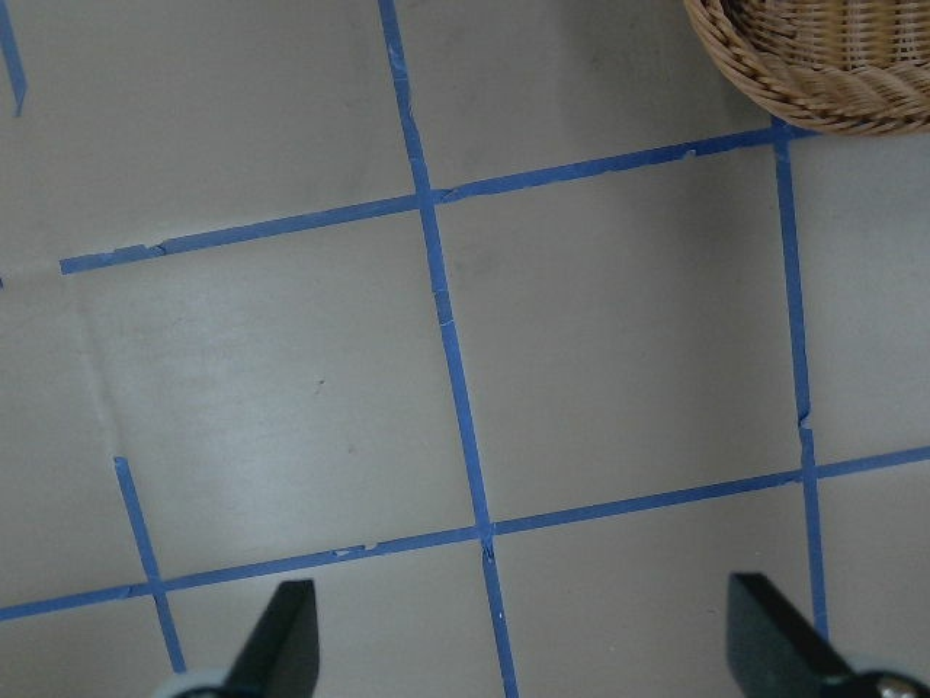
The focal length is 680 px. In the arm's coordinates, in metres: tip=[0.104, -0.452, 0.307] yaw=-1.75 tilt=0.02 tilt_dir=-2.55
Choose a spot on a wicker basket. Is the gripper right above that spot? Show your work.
Wicker basket: pixel (834, 66)
Spot straight below the gripper: (483, 383)
Gap right in the picture ~ 0.220 m
Gap up in the picture ~ 0.198 m
Picture right, in the arm's axes = (cos(yaw), sin(yaw)) = (cos(-1.75), sin(-1.75)) = (-0.178, -0.984)
Picture up, in the arm's axes = (-sin(yaw), cos(yaw)) = (0.984, -0.178)
Move = gap right * picture right + gap up * picture up = 0.220 * (-0.178, -0.984) + 0.198 * (0.984, -0.178) = (0.156, -0.252) m
New position = tip + move = (0.104, -0.452) + (0.156, -0.252) = (0.260, -0.704) m
Distance to move = sqrt(0.156**2 + (-0.252)**2) = 0.296 m
Lined up (within 0.02 m)? 0.296 >= 0.02, so no
